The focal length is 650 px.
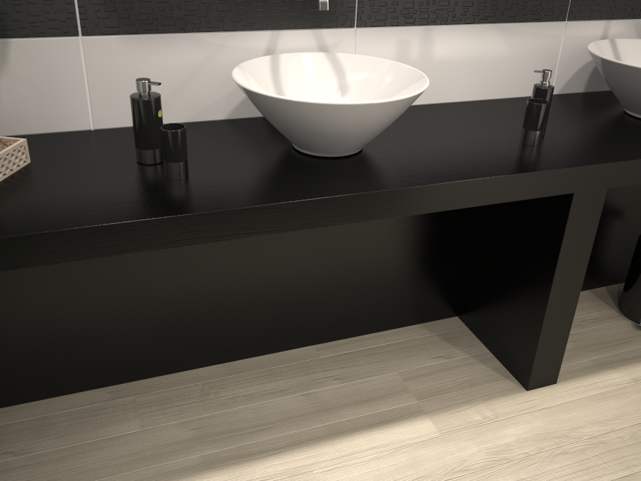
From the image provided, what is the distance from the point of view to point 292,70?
203cm

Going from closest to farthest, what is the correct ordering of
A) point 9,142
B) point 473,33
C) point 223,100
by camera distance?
point 9,142, point 223,100, point 473,33

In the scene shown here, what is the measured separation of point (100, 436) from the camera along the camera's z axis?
2.01 metres

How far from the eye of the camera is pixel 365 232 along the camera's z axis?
2287 millimetres

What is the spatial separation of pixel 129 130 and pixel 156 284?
1.63ft

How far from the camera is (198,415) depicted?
2.11m

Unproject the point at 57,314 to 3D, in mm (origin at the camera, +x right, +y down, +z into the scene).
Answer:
(-820, 230, 2019)

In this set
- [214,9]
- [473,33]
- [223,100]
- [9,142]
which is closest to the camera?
[9,142]

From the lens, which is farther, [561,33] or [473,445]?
[561,33]

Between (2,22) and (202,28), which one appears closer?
(2,22)

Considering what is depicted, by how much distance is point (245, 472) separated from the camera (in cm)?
191

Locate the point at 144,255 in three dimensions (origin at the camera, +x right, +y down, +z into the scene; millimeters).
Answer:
(-552, 47, 2031)

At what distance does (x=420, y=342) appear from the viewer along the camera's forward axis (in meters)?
2.49

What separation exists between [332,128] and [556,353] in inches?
46.1

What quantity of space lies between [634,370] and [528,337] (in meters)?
0.50

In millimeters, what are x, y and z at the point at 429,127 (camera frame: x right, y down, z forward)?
(358, -370, 2112)

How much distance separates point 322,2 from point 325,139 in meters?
0.39

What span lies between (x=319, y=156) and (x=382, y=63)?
41 centimetres

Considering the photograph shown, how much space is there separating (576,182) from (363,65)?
0.74 meters

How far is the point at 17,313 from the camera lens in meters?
1.97

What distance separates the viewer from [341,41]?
2125mm

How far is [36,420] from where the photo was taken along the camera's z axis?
2.07 m

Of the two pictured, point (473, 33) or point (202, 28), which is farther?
point (473, 33)
